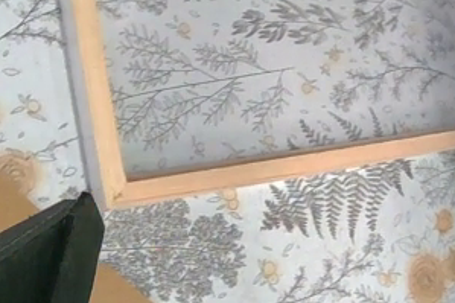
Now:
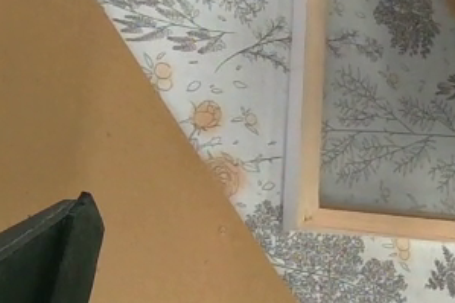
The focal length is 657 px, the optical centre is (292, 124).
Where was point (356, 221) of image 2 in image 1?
[174, 185]
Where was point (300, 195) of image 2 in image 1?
[104, 174]
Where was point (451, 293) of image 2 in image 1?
[287, 228]
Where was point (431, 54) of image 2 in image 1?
out of view
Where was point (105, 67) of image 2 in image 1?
out of view
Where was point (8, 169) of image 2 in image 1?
out of view
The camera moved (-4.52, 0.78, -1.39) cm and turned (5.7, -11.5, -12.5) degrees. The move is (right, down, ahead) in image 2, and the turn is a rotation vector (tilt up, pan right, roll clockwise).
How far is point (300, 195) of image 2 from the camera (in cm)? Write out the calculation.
Match in image 1: (104, 174)
Lens distortion: small
Corrected for the turn = (104, 174) rotated by (-5.7, 11.5, 12.5) degrees = (226, 210)
Shift in x = 226 − 300 = -74 px
Pixels from centre = 226 − 292 = -66 px
Depth = (focal length × move right − pixels from centre × move ahead) / shift = (657 × (-4.52) − (-66) × (-1.39)) / (-74) = (-2969.64 − 91.74) / (-74) = -3061.38 / (-74) = 41.4 cm
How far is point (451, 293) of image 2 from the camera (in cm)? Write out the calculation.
Match in image 1: (287, 228)
Lens distortion: small
Corrected for the turn = (287, 228) rotated by (-5.7, 11.5, 12.5) degrees = (390, 309)
Shift in x = 390 − 451 = -61 px
Pixels from centre = 390 − 292 = 98 px
Depth = (focal length × move right − pixels from centre × move ahead) / shift = (657 × (-4.52) − 98 × (-1.39)) / (-61) = (-2969.64 − (-136.22)) / (-61) = -2833.42 / (-61) = 46.4 cm
